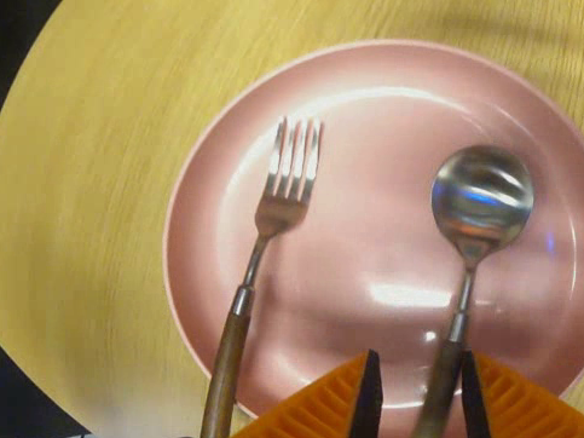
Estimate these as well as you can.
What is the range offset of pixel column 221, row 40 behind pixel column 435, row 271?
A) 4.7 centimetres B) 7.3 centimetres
B

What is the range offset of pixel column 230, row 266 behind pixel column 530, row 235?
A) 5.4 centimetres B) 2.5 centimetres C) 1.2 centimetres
A

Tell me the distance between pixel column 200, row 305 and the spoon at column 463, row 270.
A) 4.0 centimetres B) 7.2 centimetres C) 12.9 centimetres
C

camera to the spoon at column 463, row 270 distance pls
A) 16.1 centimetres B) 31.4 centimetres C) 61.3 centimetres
A

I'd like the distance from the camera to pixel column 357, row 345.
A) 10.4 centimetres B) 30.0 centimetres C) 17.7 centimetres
C

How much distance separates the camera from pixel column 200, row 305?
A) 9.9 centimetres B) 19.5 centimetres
B

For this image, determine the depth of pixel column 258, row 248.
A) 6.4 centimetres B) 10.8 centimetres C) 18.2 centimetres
C

